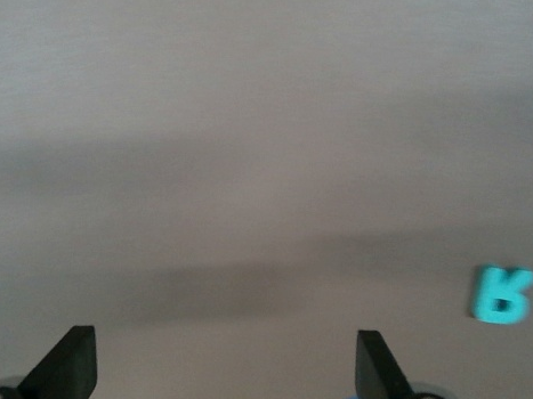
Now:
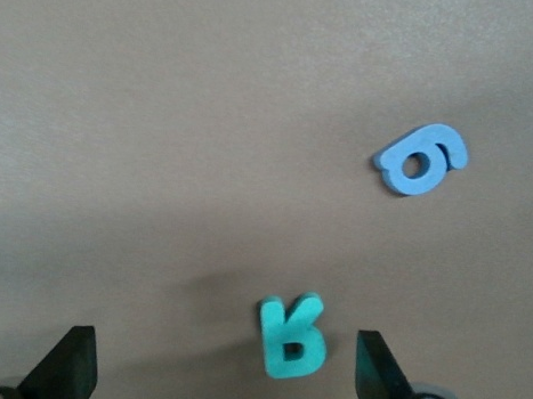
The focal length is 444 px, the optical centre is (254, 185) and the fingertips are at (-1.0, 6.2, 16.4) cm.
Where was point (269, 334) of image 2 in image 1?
[485, 290]
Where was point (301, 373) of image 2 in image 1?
[506, 322]
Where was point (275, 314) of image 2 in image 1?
[497, 277]
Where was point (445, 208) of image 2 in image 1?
out of view
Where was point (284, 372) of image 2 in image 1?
[491, 318]
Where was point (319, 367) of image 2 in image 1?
[522, 320]
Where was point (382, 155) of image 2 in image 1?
out of view
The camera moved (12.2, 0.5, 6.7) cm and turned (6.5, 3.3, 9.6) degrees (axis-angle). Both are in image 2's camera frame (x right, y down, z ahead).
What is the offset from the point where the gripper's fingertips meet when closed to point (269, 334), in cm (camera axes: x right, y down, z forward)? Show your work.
In image 1: (485, 290)
Lens distortion: small
Without the rotation = (485, 290) rotated by (-6.5, -3.3, -9.6) degrees = (478, 302)
Shift in x = 478 − 269 = 209 px
Pixels from centre = 478 − 254 = 224 px
Depth = (focal length × move right − pixels from centre × move ahead) / shift = (444 × 12.2 − 224 × 6.7) / 209 = (5416.8 − 1500.8) / 209 = 3916 / 209 = 18.7 cm
Right of the camera = (x − centre x) × depth / focal length = (269 − 254) × 18.7 / 444 = 0.6 cm
Down from the camera = (y − centre y) × depth / focal length = (334 − 185) × 18.7 / 444 = 6.3 cm
Offset = (right, down, depth) − fingertips = (0.6, 6.3, 18.7) − (-1.0, 6.2, 16.4) = (1.6, 0.1, 2.3) cm
If I closed now, would that point be between the fingertips? no
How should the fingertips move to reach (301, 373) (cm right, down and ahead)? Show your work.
In image 1: (506, 322)
Lens distortion: small
Without the rotation = (506, 322) rotated by (-6.5, -3.3, -9.6) degrees = (505, 331)
Shift in x = 505 − 301 = 204 px
Pixels from centre = 505 − 254 = 251 px
Depth = (focal length × move right − pixels from centre × move ahead) / shift = (444 × 12.2 − 251 × 6.7) / 204 = (5416.8 − 1681.7) / 204 = 3735.1 / 204 = 18.3 cm
Right of the camera = (x − centre x) × depth / focal length = (301 − 254) × 18.3 / 444 = 1.9 cm
Down from the camera = (y − centre y) × depth / focal length = (373 − 185) × 18.3 / 444 = 7.7 cm
Offset = (right, down, depth) − fingertips = (1.9, 7.7, 18.3) − (-1.0, 6.2, 16.4) = (2.9, 1.5, 1.9) cm
If I closed now, would that point be between the fingertips? no
